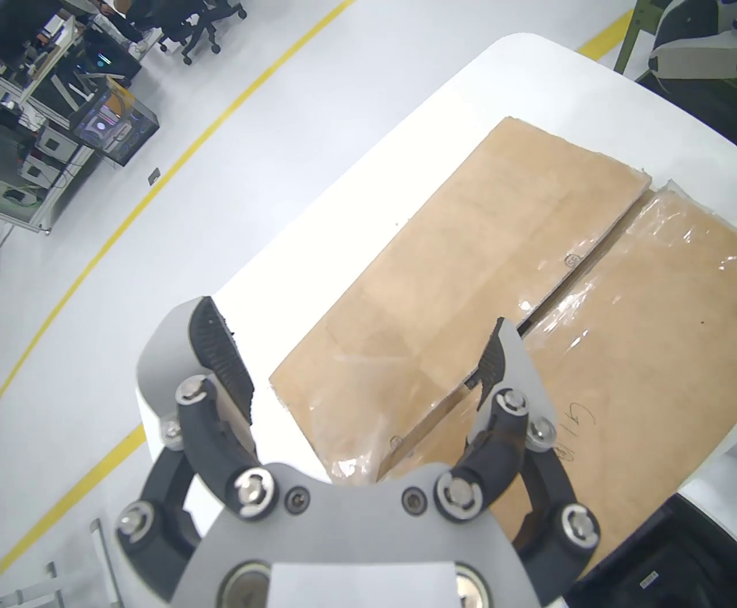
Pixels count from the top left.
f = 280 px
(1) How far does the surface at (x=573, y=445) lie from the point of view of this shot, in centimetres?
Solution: 16 centimetres.
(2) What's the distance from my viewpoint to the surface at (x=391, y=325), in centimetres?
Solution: 21 centimetres.
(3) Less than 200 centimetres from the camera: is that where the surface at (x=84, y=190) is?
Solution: No.
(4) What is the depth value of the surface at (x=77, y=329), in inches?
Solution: 73 inches.
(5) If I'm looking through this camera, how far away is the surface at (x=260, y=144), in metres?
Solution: 1.56 metres.
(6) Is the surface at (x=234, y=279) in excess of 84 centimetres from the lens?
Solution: No.
